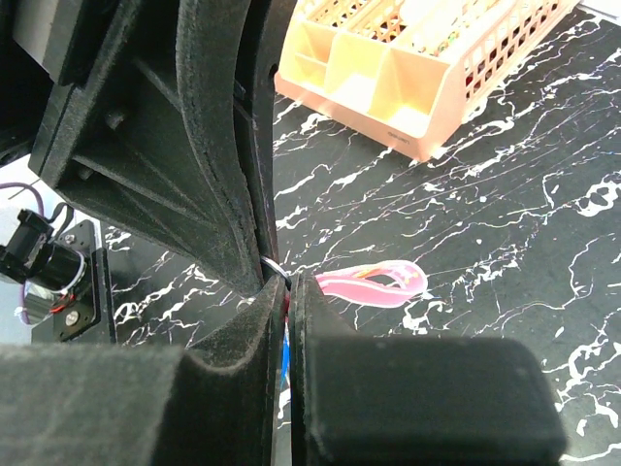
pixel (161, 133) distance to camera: 111 mm.
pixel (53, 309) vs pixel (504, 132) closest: Pixel (504, 132).
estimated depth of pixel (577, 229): 340 mm.
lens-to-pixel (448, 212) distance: 393 mm.
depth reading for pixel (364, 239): 413 mm.
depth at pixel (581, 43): 439 mm.
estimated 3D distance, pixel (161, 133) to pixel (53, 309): 544 mm.
